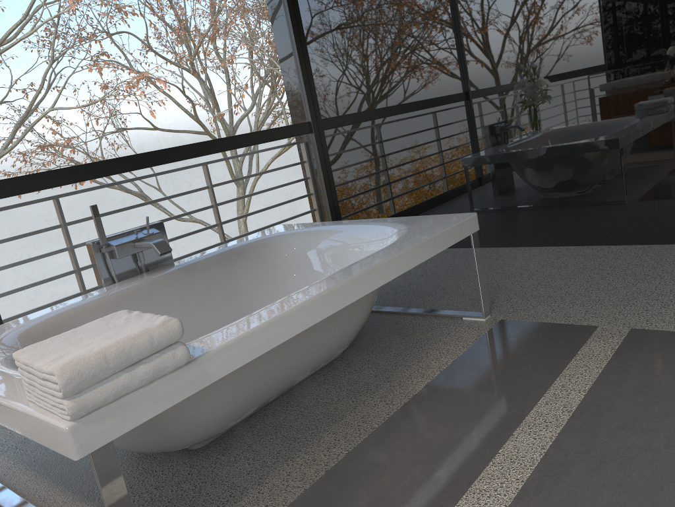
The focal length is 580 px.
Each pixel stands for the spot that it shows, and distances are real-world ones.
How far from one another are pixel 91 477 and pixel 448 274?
89.0 inches

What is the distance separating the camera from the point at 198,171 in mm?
5454

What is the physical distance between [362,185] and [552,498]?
3.28m

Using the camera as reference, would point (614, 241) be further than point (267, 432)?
Yes

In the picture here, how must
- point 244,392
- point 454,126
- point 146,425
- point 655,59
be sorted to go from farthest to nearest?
point 454,126 > point 655,59 > point 244,392 > point 146,425

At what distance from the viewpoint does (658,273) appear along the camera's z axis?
9.44ft

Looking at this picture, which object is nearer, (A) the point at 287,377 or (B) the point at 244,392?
(B) the point at 244,392

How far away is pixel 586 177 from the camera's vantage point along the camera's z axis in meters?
3.47

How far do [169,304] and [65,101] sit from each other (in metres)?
2.72

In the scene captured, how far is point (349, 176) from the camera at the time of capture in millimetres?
4610

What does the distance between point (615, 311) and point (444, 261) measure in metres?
1.47

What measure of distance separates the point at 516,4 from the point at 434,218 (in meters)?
1.60

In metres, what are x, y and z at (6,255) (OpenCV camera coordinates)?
(-2.37, 0.06, 4.18)

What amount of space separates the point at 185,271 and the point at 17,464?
1052 mm

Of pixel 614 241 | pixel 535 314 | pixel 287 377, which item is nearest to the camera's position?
pixel 287 377

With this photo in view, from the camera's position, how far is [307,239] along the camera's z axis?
3129 millimetres

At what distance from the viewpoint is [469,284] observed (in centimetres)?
330

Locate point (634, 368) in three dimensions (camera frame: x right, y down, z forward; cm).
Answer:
(103, 42, 203)

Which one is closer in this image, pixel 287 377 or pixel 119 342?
pixel 119 342

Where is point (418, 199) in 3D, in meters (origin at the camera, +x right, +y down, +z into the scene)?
(0.59, -0.35, 4.26)

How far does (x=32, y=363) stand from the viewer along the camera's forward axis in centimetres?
135

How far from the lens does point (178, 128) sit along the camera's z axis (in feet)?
17.6

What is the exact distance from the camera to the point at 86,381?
128 cm
